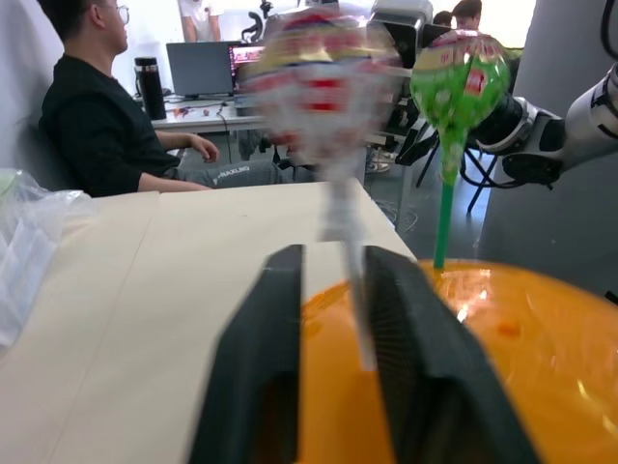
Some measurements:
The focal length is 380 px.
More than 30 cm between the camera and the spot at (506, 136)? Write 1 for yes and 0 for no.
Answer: 1
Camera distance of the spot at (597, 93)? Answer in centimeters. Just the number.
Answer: 36.5
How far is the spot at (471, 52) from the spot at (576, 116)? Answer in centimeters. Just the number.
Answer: 25.7
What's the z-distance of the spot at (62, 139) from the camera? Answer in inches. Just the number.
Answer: 36.4
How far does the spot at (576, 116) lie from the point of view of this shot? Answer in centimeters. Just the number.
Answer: 38.8
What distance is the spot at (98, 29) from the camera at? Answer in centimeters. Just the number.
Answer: 96.0
